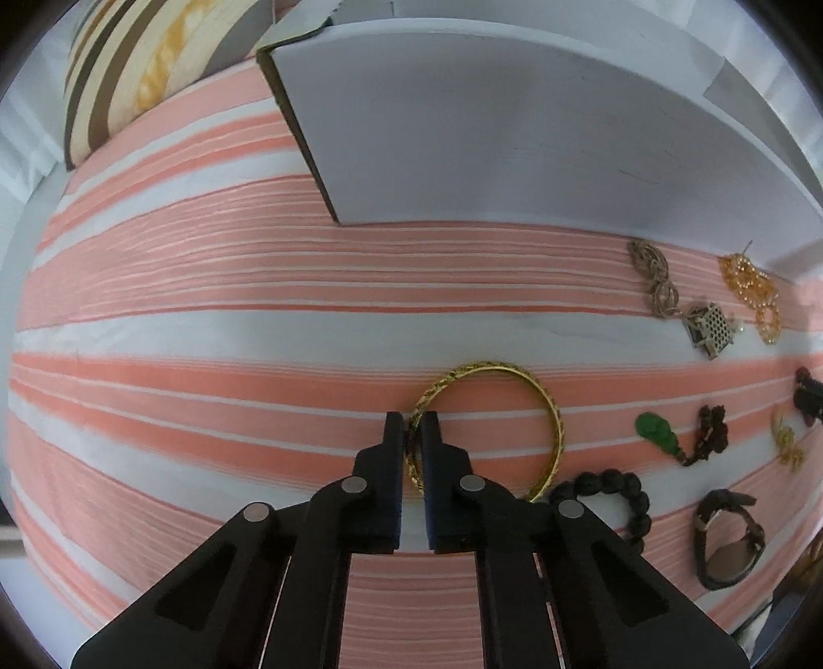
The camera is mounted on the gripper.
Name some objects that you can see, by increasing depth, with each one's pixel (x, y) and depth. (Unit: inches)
1. black bead bracelet: [612, 481], 4.2 in
2. green pendant: [650, 426], 4.5 in

